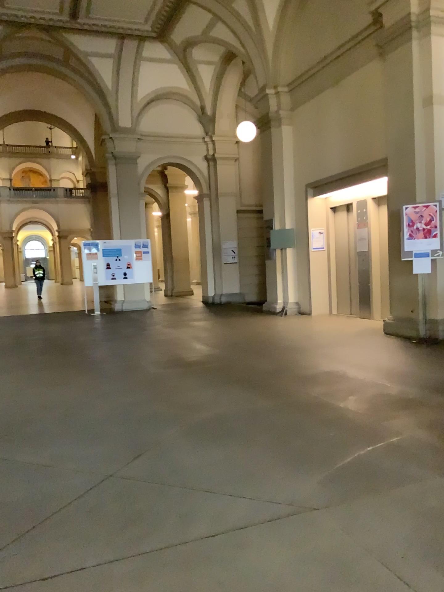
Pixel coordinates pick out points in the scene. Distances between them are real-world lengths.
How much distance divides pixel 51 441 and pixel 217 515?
1526 mm

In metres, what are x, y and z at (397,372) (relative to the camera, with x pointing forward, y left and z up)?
(4.64, -1.67, -0.78)

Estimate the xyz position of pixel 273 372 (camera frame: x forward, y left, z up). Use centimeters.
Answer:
(494, -52, -83)

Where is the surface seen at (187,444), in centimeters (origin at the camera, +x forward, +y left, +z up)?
(311, 21, -98)

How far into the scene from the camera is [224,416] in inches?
144

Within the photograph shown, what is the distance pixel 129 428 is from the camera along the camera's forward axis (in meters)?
3.47

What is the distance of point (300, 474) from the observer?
2.59 m

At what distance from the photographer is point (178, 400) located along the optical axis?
13.6 feet

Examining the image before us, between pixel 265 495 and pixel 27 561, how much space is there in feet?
3.54

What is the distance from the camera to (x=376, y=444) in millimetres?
2932

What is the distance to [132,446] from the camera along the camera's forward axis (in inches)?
122

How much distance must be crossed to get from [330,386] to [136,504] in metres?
2.40

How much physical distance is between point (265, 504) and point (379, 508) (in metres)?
0.51

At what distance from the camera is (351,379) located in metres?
4.50

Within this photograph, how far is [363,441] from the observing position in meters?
2.98

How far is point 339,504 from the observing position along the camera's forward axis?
7.38 ft
